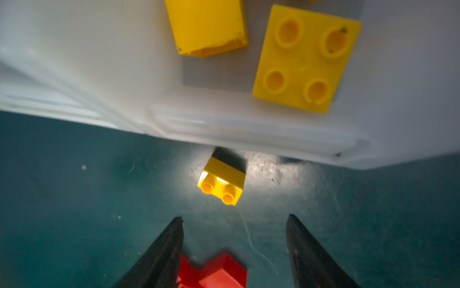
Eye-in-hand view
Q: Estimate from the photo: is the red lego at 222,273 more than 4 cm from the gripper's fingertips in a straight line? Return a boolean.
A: true
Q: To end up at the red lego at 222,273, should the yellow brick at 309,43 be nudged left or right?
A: left
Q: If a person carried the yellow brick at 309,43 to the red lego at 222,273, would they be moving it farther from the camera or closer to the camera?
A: farther
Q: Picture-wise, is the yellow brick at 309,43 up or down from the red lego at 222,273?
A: up
